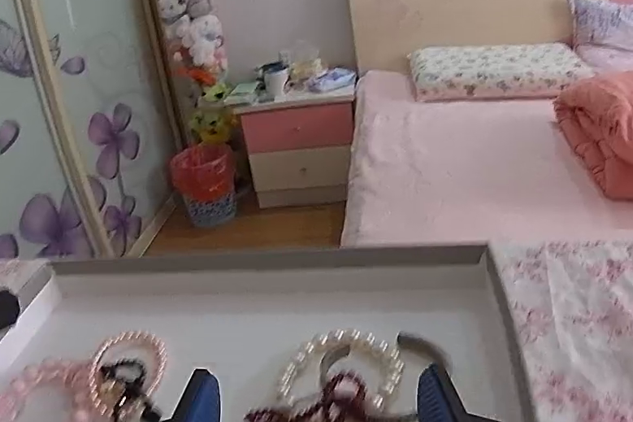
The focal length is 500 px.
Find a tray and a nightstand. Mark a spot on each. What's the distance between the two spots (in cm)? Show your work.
Tray: at (232, 316), depth ≈ 31.7 cm
Nightstand: at (296, 137), depth ≈ 188.9 cm
Offset across the image ≈ 48.4 cm
Depth offset = 188.9 − 31.7 = 157.2 cm
Total distance = √(offset across the image² + depth offset²) = √(48.4² + 157.2²) = 164.5 cm
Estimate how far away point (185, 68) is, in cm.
195.0
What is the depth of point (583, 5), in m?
1.625
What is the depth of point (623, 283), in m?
0.292
